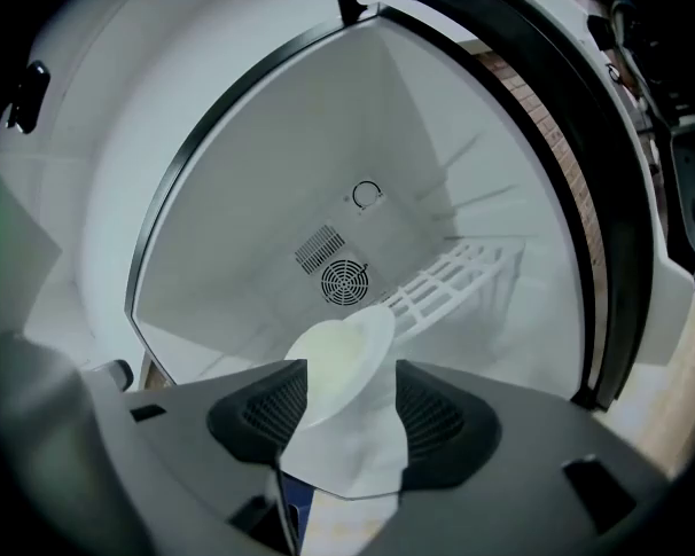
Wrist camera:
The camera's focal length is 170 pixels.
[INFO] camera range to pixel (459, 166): 4.5in
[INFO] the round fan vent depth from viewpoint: 11.6in
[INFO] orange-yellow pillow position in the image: Not in this picture
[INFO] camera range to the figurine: No figurine in this image
